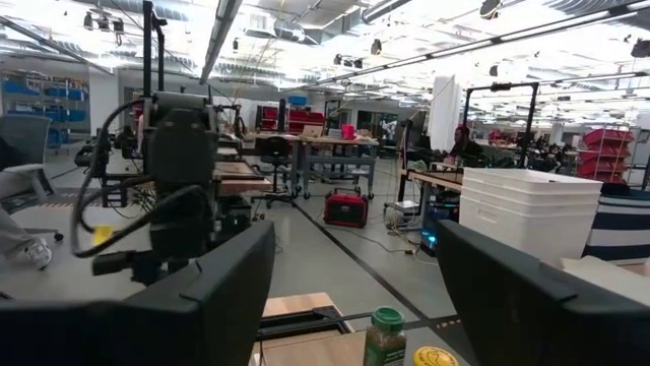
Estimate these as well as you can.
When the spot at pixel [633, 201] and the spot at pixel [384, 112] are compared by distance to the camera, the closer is the spot at pixel [633, 201].
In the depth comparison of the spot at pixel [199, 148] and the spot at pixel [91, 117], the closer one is the spot at pixel [199, 148].
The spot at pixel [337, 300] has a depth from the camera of 2.51m.
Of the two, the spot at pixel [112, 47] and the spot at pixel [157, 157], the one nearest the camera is the spot at pixel [157, 157].
